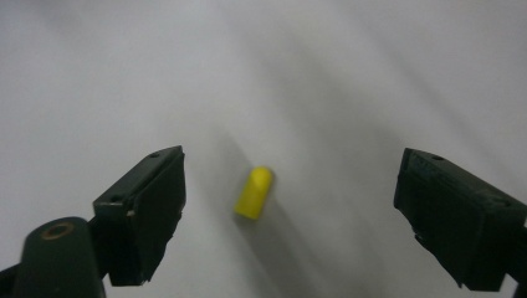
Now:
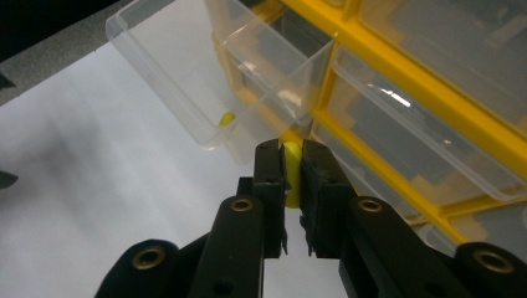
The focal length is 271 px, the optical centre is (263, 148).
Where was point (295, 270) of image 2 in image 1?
[500, 114]
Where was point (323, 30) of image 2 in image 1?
out of view
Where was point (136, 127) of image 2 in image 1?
out of view
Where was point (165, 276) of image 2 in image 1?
on the gripper
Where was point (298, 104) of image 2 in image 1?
out of view
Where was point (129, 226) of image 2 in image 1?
[148, 26]
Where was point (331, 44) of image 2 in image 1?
out of view
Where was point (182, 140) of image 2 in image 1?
out of view
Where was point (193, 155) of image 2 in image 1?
out of view
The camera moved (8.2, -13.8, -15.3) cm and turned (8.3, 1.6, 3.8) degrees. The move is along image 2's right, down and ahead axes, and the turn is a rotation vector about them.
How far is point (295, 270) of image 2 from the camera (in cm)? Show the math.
In image 1: (500, 114)
Lens distortion: small
Without the rotation = (500, 114) rotated by (-8.3, -1.6, -3.8) degrees = (483, 139)
Disparity in x = 483 - 295 = 188 px
Pixels from centre = 483 - 263 = 220 px
Depth = (focal length · move right - pixels from centre · move ahead) / disparity = (271 · 8.2 - 220 · (-15.3)) / 188 = (2222.2 - (-3366)) / 188 = 5588.2 / 188 = 29.7 cm
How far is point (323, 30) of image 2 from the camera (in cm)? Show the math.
In image 1: out of view, so can't triangulate
Depth ≈ 15.5 cm
